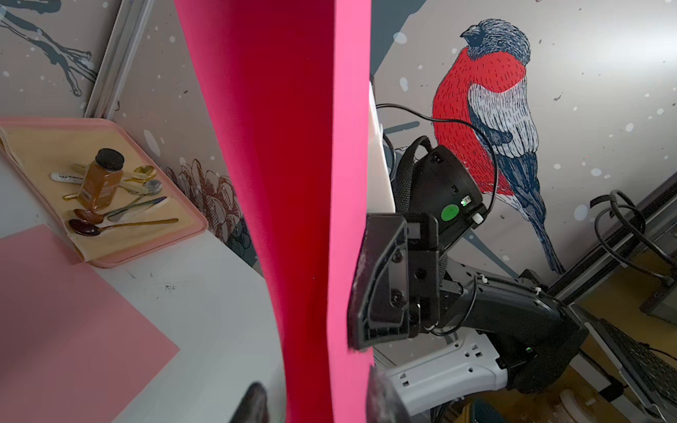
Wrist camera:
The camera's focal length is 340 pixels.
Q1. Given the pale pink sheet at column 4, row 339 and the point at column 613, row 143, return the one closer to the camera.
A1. pale pink sheet at column 4, row 339

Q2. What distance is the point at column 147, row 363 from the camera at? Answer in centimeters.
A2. 48.9

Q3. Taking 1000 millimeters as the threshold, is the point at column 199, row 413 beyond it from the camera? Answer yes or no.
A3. no

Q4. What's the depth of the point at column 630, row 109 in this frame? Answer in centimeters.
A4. 58.8

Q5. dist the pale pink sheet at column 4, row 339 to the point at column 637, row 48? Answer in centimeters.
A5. 97.1

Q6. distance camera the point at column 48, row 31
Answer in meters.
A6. 0.622

